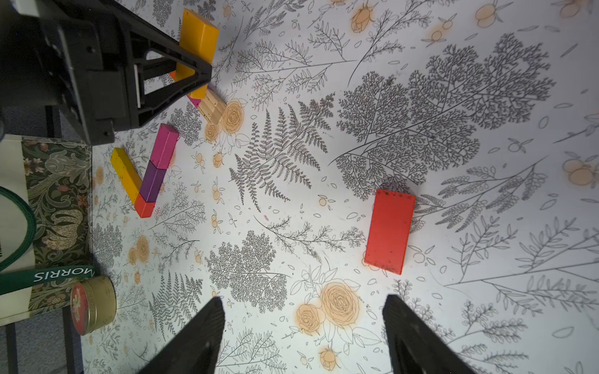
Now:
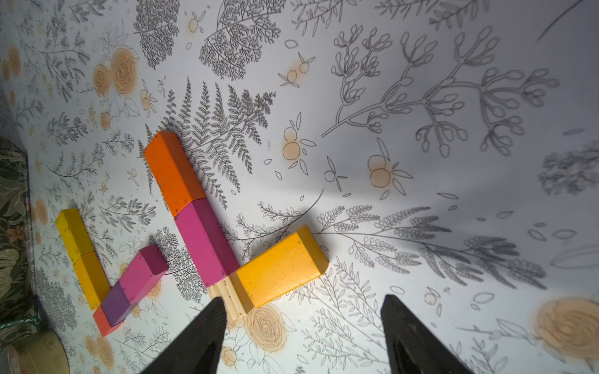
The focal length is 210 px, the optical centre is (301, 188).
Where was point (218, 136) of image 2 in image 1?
hidden
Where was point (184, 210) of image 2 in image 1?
hidden
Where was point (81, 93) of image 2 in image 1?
hidden
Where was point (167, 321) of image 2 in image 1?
[181, 175]
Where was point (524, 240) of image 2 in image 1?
out of view
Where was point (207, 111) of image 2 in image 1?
hidden
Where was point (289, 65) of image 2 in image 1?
out of view
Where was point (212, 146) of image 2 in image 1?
hidden
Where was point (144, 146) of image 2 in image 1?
hidden
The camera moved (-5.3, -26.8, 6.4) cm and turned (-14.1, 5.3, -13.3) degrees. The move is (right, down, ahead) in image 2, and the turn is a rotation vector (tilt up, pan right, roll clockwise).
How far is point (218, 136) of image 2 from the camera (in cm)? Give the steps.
Match in image 1: hidden, so can't triangulate
Depth by eye ≈ 16.5 cm
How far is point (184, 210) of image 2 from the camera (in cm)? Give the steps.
Match in image 1: hidden, so can't triangulate
Depth by eye ≈ 16.7 cm
